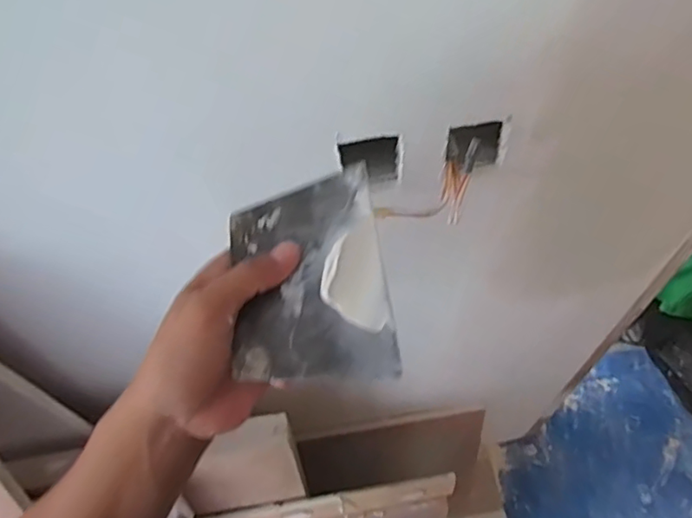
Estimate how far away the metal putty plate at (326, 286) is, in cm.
34.7
